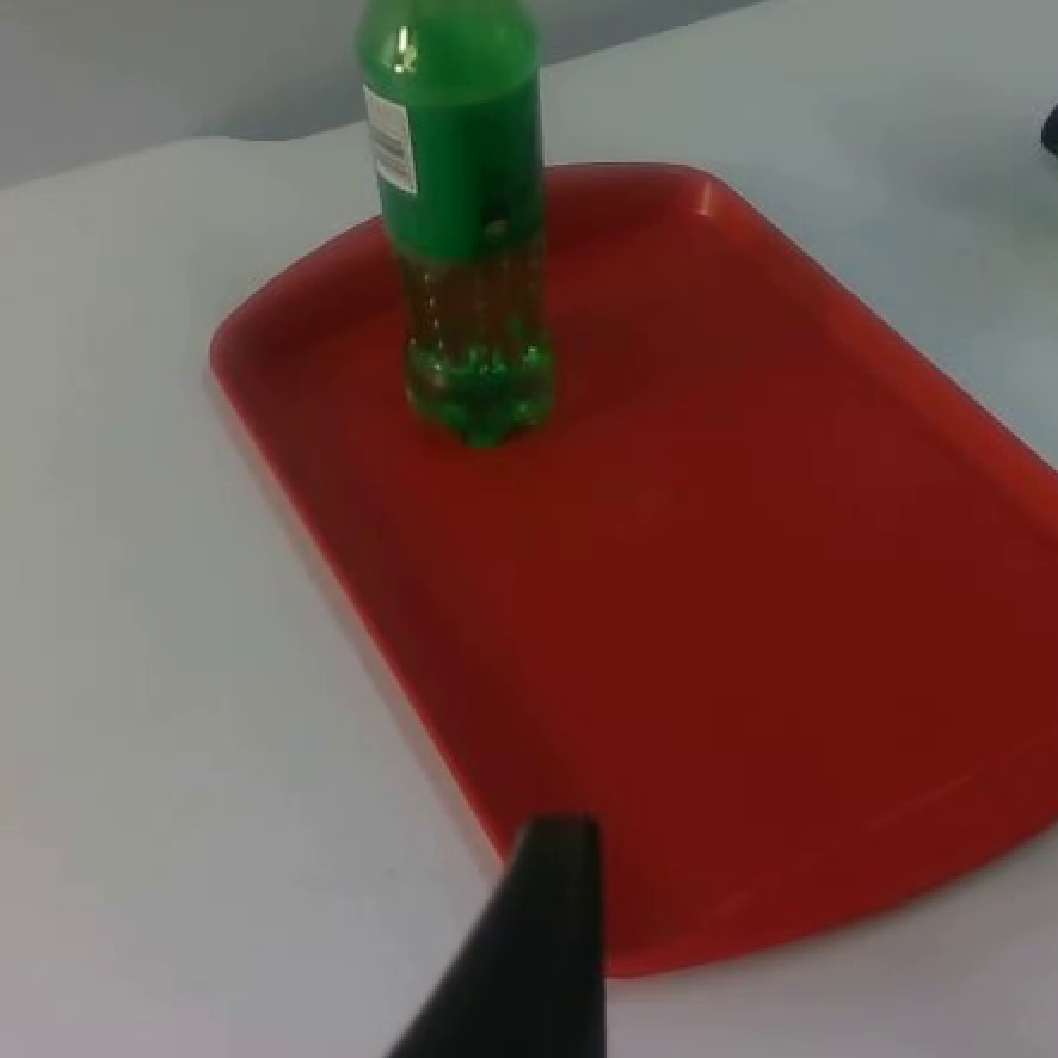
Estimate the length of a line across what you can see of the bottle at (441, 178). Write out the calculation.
Physical size ≈ 5.6 cm
Endpoints: (377, 181), (539, 174)
Size in pixels = √((539 - 377)² + (181 - 174)²) = 162 px
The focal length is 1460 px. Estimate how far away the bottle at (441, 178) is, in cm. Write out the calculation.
Depth = focal length · physical size / size in pixels = 1460 · 5.6 / 162 = 50.5 cm
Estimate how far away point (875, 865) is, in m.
0.451
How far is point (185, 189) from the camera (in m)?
0.729
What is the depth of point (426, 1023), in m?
0.081
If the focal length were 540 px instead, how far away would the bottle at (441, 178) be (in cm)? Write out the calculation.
Depth = focal length · physical size / size in pixels = 540 · 5.6 / 162 = 18.7 cm
